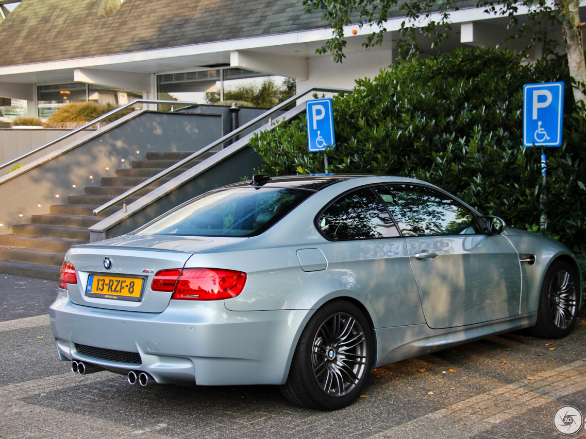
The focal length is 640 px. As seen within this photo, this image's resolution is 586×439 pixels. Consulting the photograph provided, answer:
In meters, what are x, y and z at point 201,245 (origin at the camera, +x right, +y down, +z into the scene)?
(-0.57, 0.16, 4.00)

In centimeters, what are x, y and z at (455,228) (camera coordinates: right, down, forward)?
(132, 7, 518)

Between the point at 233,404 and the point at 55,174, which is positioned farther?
the point at 55,174

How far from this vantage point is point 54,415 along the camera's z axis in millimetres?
4223

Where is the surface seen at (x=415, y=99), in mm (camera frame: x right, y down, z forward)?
(1706, -1677, 8905)

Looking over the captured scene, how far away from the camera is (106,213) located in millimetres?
11495

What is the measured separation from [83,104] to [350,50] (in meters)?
8.72

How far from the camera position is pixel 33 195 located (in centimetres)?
1272

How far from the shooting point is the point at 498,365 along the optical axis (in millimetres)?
5183

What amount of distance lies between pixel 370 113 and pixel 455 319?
16.9 feet

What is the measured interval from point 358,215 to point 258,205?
72cm

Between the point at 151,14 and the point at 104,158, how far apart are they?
937 centimetres

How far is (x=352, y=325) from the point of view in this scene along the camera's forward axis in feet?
13.9

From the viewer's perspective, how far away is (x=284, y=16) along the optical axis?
17456mm

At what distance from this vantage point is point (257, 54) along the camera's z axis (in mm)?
17933

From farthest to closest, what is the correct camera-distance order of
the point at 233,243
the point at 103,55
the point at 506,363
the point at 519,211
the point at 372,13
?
the point at 103,55 > the point at 372,13 > the point at 519,211 > the point at 506,363 > the point at 233,243

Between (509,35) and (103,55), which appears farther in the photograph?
(103,55)

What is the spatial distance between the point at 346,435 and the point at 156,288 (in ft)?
4.66

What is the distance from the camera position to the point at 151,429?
392cm

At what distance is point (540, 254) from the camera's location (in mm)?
5724

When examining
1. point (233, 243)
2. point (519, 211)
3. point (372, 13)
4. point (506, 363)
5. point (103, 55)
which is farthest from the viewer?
point (103, 55)

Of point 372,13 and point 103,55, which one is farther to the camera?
point 103,55

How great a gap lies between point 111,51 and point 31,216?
32.2 ft
